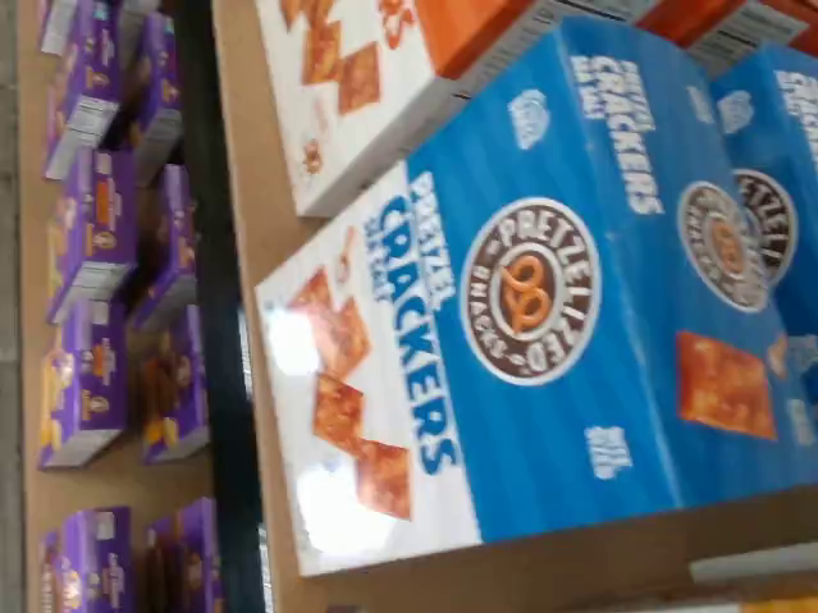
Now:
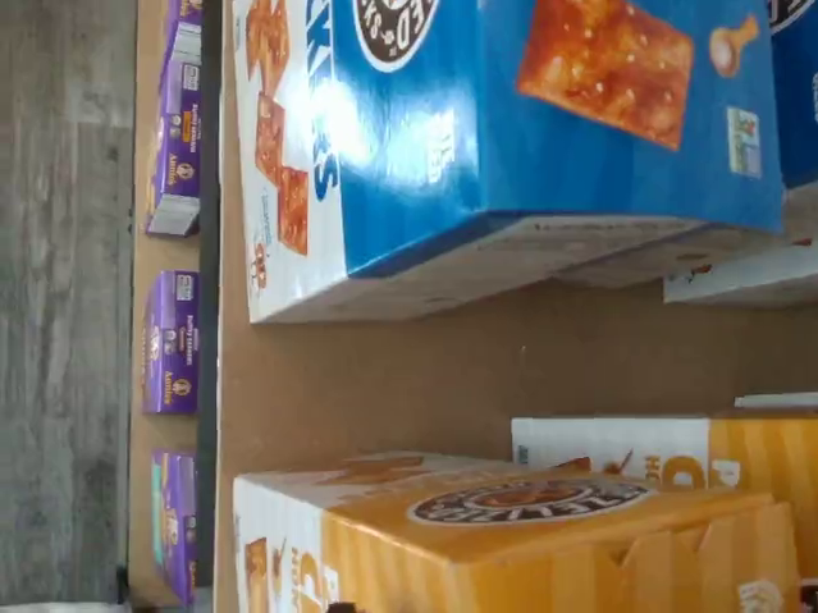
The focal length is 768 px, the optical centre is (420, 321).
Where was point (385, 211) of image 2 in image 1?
[537, 494]
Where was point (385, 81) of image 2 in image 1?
[520, 391]
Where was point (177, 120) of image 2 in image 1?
[90, 356]
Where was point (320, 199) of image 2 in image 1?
[431, 473]
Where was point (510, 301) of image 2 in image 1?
hidden
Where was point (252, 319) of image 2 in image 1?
[306, 572]
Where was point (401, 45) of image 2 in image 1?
[536, 368]
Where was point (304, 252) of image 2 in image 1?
[405, 517]
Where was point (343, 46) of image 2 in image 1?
[453, 357]
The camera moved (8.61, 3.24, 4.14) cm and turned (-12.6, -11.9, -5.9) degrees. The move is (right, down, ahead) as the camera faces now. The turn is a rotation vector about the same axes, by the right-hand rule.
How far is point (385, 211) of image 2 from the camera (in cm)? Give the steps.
Match in image 1: (537, 494)
Lens distortion: small
Corrected for the turn = (537, 494) rotated by (12.6, 11.9, 5.9) degrees = (692, 346)
Shift in x = 692 - 385 = 307 px
Pixels from centre = 692 - 420 = 272 px
Depth = (focal length * move right - pixels from centre * move ahead) / shift = (768 * 8.61 - 272 * 4.14) / 307 = (6612.48 - 1126.08) / 307 = 5486.4 / 307 = 17.9 cm
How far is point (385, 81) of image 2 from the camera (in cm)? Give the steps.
Match in image 1: (520, 391)
Lens distortion: small
Corrected for the turn = (520, 391) rotated by (12.6, 11.9, 5.9) degrees = (691, 239)
Shift in x = 691 - 385 = 306 px
Pixels from centre = 691 - 420 = 271 px
Depth = (focal length * move right - pixels from centre * move ahead) / shift = (768 * 8.61 - 271 * 4.14) / 306 = (6612.48 - 1121.94) / 306 = 5490.54 / 306 = 17.9 cm
